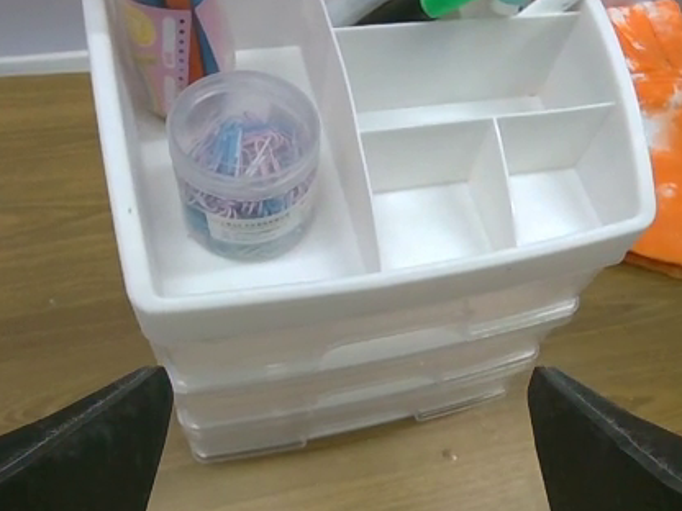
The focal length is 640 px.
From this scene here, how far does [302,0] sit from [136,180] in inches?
5.26

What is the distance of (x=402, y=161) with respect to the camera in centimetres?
29.7

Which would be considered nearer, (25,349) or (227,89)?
(227,89)

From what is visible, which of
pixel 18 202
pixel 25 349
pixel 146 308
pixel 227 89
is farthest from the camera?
pixel 18 202

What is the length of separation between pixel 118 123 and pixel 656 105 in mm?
518

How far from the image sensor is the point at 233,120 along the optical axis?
265 millimetres

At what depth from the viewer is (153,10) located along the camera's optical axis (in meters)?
0.26

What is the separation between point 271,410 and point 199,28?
0.21m

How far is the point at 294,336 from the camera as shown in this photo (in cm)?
29.4

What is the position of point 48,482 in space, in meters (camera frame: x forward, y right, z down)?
(0.095, -0.044, 0.034)

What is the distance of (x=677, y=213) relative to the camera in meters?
0.56

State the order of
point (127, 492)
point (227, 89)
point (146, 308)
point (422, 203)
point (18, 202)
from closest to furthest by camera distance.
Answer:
point (127, 492) → point (146, 308) → point (227, 89) → point (422, 203) → point (18, 202)

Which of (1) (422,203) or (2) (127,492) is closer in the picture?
(2) (127,492)

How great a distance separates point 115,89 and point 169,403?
14.7 cm

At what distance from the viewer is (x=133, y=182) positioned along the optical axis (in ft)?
0.82

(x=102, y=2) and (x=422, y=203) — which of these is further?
(x=422, y=203)

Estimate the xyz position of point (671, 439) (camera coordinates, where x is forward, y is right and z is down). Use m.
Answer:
(0.094, 0.051, 0.028)

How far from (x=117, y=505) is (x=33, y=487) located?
0.104ft

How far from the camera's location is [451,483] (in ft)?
1.45

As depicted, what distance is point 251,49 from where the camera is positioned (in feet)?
1.13

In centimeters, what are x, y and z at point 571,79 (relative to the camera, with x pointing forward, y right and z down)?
(32.6, 11.7, -8.9)

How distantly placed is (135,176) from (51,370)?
0.27 metres

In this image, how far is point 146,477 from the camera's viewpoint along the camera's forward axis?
13.5cm
